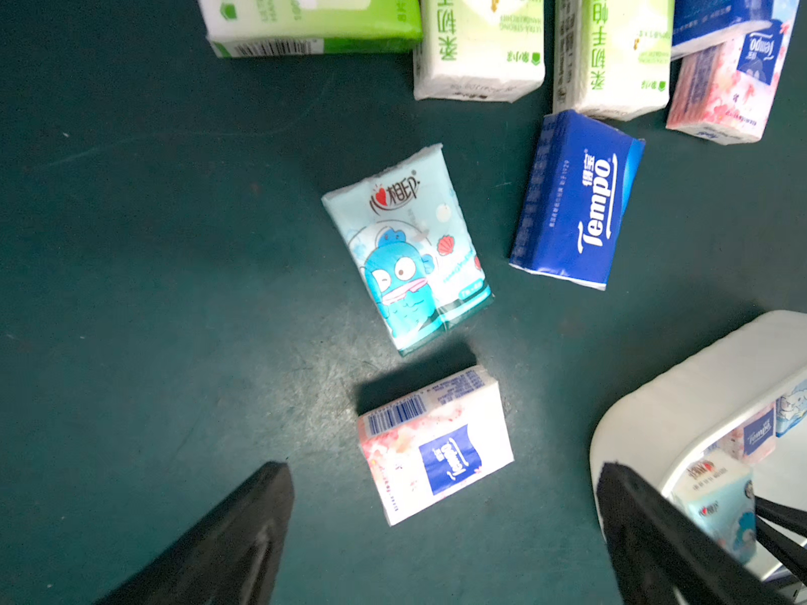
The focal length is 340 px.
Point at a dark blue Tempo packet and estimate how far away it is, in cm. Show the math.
Pixel: (587, 158)
Edges: (528, 185), (624, 211)
Span in the image = √((624 − 528)² + (211 − 185)²) = 99 px
Real span ≈ 5.0 cm
Distance from the camera = focal length × real span / span in the image = 340 × 5.0 / 99 = 17.2 cm
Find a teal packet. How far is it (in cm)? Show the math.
Pixel: (396, 215)
Edges: (381, 172), (452, 326)
Span in the image = √((452 − 381)² + (326 − 172)²) = 170 px
Real span ≈ 6.9 cm
Distance from the camera = focal length × real span / span in the image = 340 × 6.9 / 170 = 13.8 cm
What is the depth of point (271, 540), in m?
0.089
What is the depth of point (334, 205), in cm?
12.8
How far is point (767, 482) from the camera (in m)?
0.292
